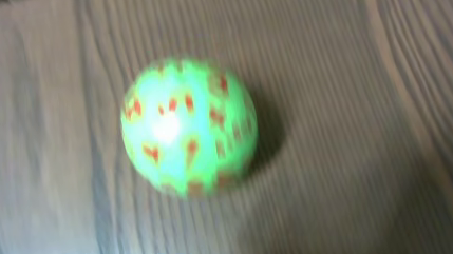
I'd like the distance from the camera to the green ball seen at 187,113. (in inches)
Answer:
about 5.6 in
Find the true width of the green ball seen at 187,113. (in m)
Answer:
about 0.061 m
